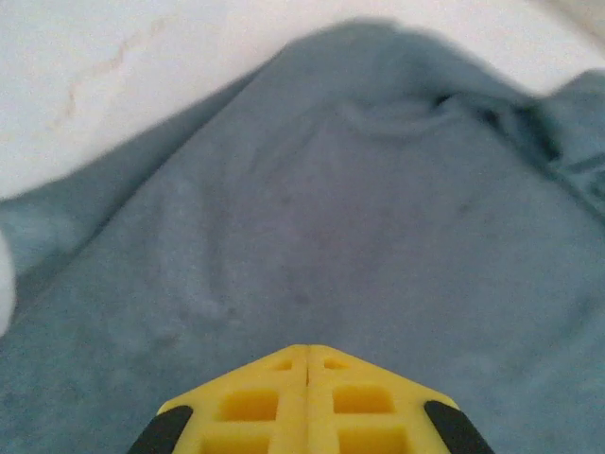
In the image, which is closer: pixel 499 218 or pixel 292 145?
pixel 292 145

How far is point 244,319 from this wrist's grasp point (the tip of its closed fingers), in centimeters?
11.9

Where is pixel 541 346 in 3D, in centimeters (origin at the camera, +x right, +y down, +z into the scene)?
(18.8, 9.5, 29.1)

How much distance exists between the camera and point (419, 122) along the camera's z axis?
11.08 inches

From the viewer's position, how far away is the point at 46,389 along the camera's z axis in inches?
6.58

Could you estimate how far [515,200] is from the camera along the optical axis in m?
0.308

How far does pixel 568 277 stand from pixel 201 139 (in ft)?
1.049

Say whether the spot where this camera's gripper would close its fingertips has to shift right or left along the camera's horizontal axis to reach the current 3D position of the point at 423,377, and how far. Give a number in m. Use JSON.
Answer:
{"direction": "right", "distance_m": 0.078}

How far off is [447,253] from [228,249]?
15.9 cm

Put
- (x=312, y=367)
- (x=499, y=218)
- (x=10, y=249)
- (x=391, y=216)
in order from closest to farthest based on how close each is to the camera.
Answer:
(x=312, y=367) < (x=10, y=249) < (x=391, y=216) < (x=499, y=218)

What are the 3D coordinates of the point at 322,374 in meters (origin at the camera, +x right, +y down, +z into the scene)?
(0.004, 0.030, 0.075)

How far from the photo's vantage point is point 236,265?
21.0cm

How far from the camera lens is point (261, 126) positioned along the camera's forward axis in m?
0.231

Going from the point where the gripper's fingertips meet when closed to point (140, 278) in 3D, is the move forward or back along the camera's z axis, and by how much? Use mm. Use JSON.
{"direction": "forward", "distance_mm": 97}

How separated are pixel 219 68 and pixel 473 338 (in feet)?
0.824

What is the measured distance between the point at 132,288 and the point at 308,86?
6.54 inches

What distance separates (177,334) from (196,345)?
0.012 metres

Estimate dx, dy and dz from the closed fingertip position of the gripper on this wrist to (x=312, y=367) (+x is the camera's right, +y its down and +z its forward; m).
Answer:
(0.000, -0.005, -0.016)

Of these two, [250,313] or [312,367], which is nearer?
[312,367]

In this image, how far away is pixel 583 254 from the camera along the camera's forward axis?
331 mm

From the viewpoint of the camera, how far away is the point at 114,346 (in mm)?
180

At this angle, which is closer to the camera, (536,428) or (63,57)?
(63,57)

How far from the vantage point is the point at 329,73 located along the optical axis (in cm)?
25.8

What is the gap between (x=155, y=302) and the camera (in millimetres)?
191

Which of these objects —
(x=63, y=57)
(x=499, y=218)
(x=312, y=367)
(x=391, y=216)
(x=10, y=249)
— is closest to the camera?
(x=312, y=367)

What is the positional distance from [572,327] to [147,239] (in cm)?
33.7

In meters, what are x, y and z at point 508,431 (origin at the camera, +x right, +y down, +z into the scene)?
(0.147, 0.147, 0.264)
